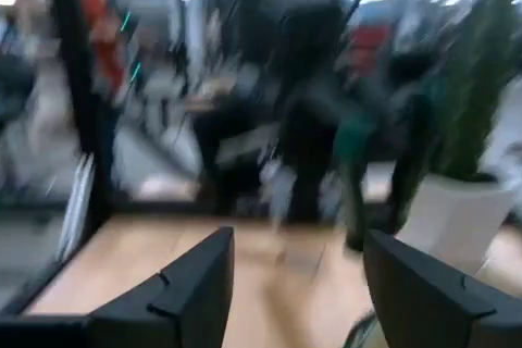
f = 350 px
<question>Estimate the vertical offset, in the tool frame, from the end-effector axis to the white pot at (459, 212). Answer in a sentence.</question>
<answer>Move 12.0 centimeters down.</answer>
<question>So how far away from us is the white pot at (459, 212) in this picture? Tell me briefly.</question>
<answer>About 41.1 centimeters from the camera.</answer>
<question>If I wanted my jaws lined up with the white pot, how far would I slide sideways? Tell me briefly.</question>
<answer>Best guess: 21.1 centimeters right.</answer>
